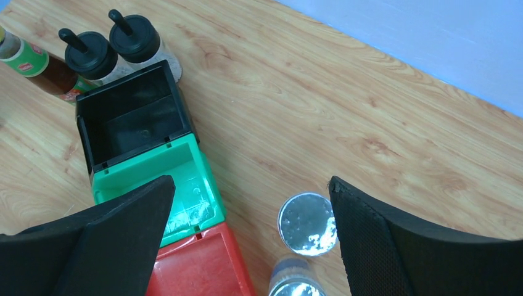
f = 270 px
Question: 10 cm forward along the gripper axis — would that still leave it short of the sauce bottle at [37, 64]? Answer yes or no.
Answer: Yes

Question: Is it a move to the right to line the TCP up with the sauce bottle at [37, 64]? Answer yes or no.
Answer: No

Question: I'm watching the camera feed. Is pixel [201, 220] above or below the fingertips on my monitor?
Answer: Below

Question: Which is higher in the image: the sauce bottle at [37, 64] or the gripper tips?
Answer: The sauce bottle at [37, 64]

